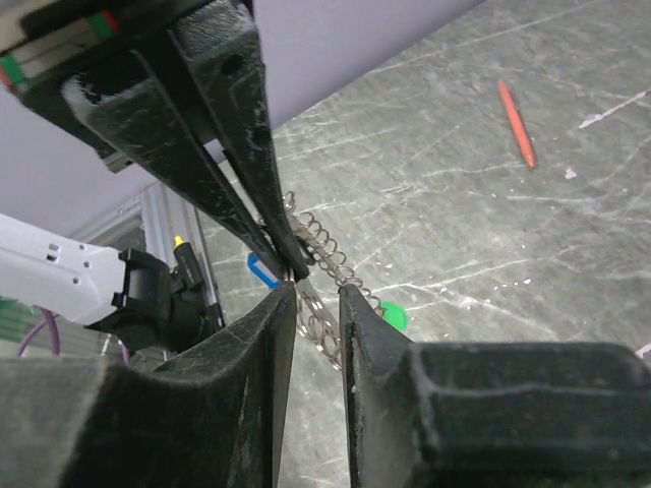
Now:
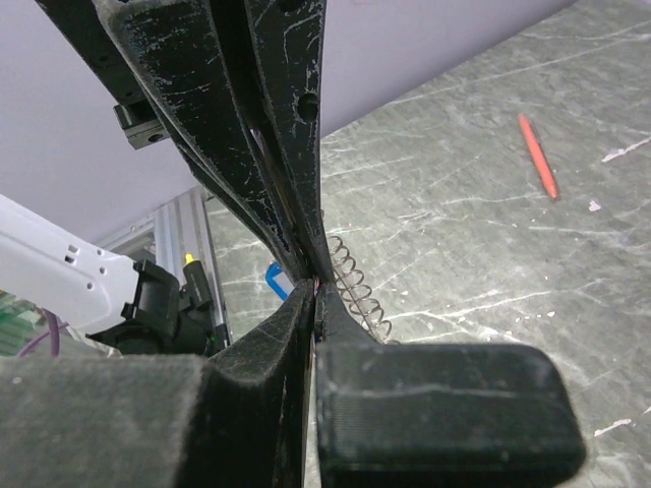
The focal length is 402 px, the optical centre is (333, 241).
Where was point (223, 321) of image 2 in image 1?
[216, 300]
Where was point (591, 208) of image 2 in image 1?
[567, 176]
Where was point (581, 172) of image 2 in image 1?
[558, 139]
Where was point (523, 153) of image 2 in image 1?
[502, 121]
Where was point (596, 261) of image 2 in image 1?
[571, 229]
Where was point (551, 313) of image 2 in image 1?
[527, 281]
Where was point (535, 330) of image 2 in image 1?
[512, 298]
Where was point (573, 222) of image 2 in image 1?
[549, 190]
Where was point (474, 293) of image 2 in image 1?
[455, 264]
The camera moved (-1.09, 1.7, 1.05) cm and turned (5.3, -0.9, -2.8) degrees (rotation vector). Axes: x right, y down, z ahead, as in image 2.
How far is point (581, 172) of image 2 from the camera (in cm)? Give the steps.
In image 1: (558, 139)
Lens distortion: small
With the camera's turn undone = (558, 139) rotated by (-5.3, 0.9, 2.8) degrees = (566, 188)
Shift in y = 188 - 172 = 16 px
Pixels from centre = 188 - 241 = -53 px
Depth = (focal length * move down - pixels from centre * move ahead) / shift = (402 * 1.7 - (-53) * 1.05) / 16 = (683.4 - (-55.65)) / 16 = 739.05 / 16 = 46.2 cm
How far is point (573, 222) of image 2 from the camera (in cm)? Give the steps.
In image 1: (549, 190)
Lens distortion: small
With the camera's turn undone = (549, 190) rotated by (-5.3, 0.9, 2.8) degrees = (557, 238)
Shift in x = 557 - 573 = -16 px
Pixels from centre = 557 - 333 = 224 px
Depth = (focal length * move right - pixels from centre * move ahead) / shift = (402 * (-1.09) - 224 * 1.05) / (-16) = (-438.18 - 235.2) / (-16) = -673.38 / (-16) = 42.1 cm
